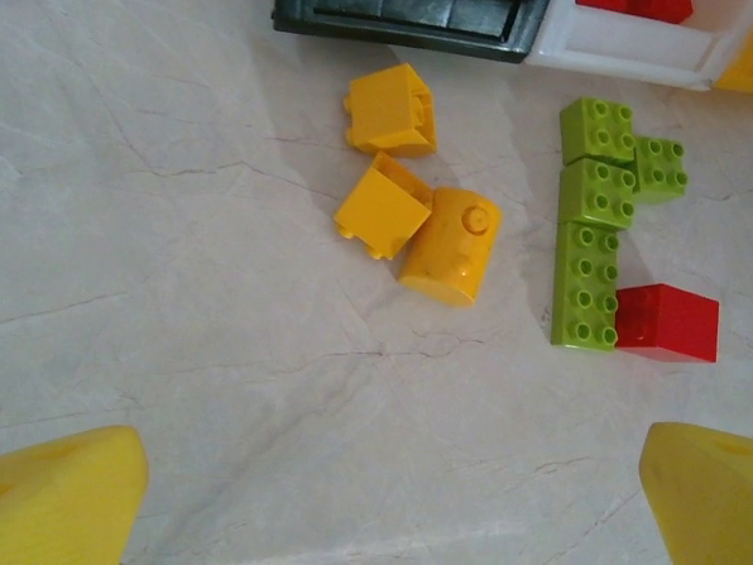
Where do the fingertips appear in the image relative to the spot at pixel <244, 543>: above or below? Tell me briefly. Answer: In the image, the fingertips are above the spot at pixel <244, 543>.
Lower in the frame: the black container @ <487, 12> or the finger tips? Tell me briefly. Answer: The finger tips are lower in the frame.
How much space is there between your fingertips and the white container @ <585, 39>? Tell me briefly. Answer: The white container @ <585, 39> lies roughly 22.6 cm from the fingertips.
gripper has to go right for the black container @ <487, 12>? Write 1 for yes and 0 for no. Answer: 1
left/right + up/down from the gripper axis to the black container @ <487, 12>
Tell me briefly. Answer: Shift 4.4 cm right and 7.7 cm up.
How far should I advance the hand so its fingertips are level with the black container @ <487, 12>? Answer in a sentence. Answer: The fingertips would come level with the black container @ <487, 12> after a forward move of 17.9 cm.
